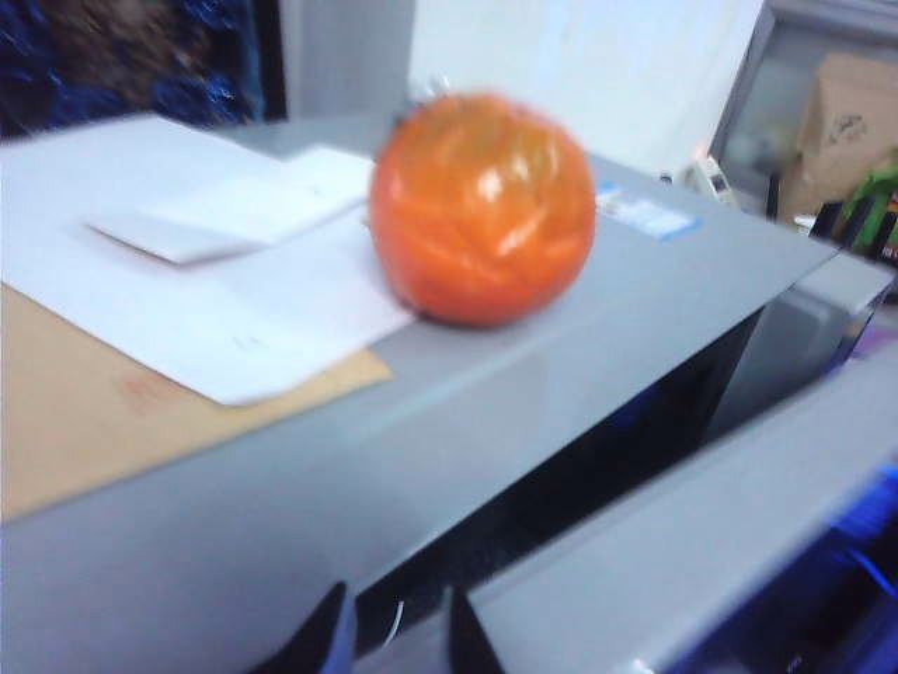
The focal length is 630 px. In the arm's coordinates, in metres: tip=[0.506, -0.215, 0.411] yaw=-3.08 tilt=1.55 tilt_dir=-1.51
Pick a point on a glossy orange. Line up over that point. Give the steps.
Glossy orange: pixel (481, 202)
Going straight down, the gripper lands at: (394, 657)
Gap right in the picture ≈ 0.012 m
Gap up in the picture ≈ 0.112 m
Picture right, in the arm's axes = (cos(yaw), sin(yaw)) = (cos(-3.08), sin(-3.08)) = (-0.998, -0.062)
Picture up, in the arm's axes = (-sin(yaw), cos(yaw)) = (0.062, -0.998)
Move = gap right * picture right + gap up * picture up = 0.012 * (-0.998, -0.062) + 0.112 * (0.062, -0.998) = (-0.005, -0.113) m
Goal = tip + move = (0.506, -0.215) + (-0.005, -0.113) = (0.501, -0.328) m
Distance to move = sqrt((-0.005)^2 + (-0.113)^2) = 0.113 m
Already lined up (within 0.02 m)? 0.113 >= 0.02, so no
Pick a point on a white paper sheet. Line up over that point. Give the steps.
White paper sheet: pixel (239, 329)
Going straight down, the gripper lands at: (394, 657)
Gap right in the picture ≈ -0.058 m
Gap up in the picture ≈ 0.109 m
Picture right, in the arm's axes = (cos(yaw), sin(yaw)) = (cos(-3.08), sin(-3.08)) = (-0.998, -0.062)
Picture up, in the arm's axes = (-sin(yaw), cos(yaw)) = (0.062, -0.998)
Move = gap right * picture right + gap up * picture up = -0.058 * (-0.998, -0.062) + 0.109 * (0.062, -0.998) = (0.065, -0.105) m
Goal = tip + move = (0.506, -0.215) + (0.065, -0.105) = (0.571, -0.320) m
Distance to move = sqrt(0.065^2 + (-0.105)^2) = 0.123 m
Already lined up (within 0.02 m)? 0.123 >= 0.02, so no
